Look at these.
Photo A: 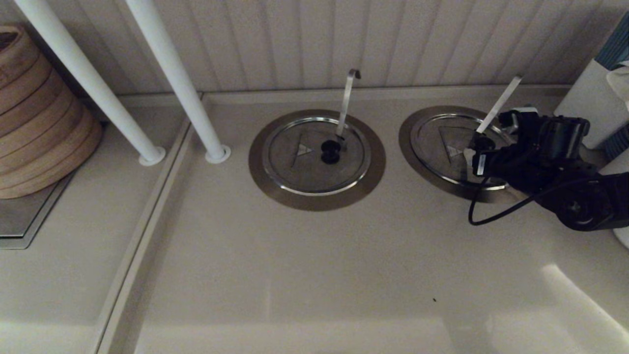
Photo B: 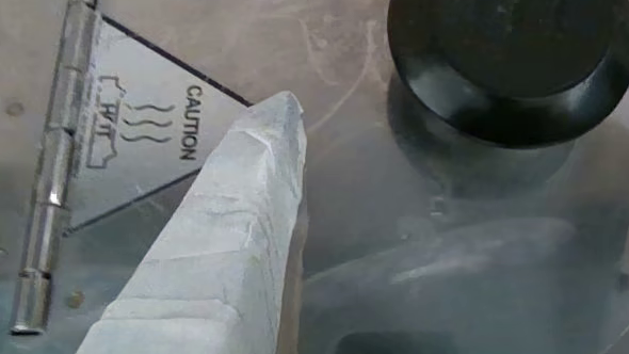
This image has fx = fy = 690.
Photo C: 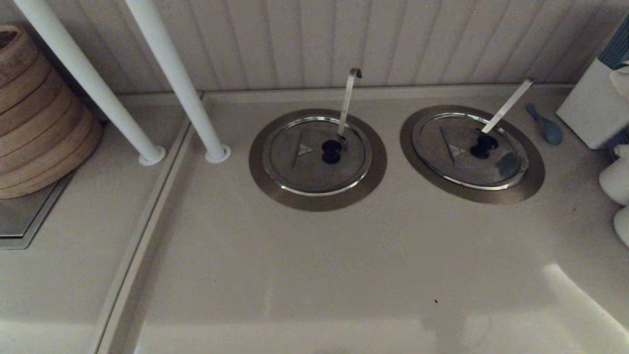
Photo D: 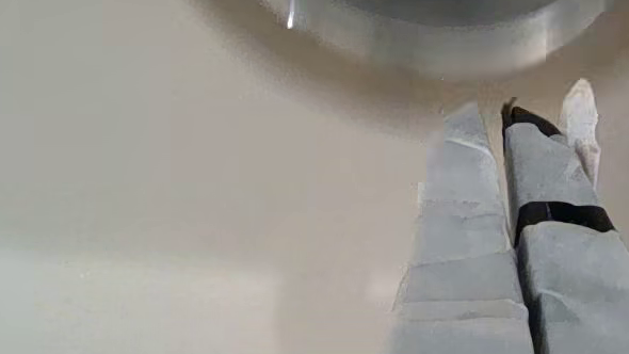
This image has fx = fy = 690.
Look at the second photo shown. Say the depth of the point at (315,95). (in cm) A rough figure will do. As far as I can tell, the point at (315,95) is 11 centimetres from the camera.
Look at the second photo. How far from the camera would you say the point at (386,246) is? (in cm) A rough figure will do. The camera is separated from the point at (386,246) by 10 centimetres.
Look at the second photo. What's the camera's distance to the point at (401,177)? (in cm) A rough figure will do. As far as I can tell, the point at (401,177) is 10 centimetres from the camera.
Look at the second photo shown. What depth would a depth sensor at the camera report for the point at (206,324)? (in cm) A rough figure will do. As far as I can tell, the point at (206,324) is 6 centimetres from the camera.
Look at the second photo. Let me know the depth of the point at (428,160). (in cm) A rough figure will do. The point at (428,160) sits 10 centimetres from the camera.
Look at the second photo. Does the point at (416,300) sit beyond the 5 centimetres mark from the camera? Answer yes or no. Yes.
